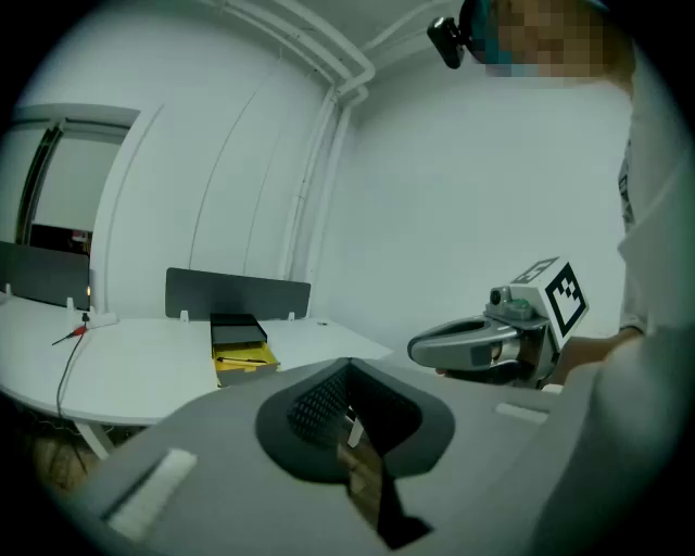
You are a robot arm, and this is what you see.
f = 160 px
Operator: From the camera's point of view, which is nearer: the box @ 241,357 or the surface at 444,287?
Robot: box @ 241,357
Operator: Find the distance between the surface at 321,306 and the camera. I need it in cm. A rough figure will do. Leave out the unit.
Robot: 124
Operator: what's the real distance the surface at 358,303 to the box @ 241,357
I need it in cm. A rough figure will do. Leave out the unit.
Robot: 76
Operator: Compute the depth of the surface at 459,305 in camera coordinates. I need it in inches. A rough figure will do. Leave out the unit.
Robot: 28
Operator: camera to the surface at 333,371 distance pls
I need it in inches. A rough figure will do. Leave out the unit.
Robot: 3
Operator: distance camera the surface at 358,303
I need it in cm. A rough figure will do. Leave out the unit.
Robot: 109
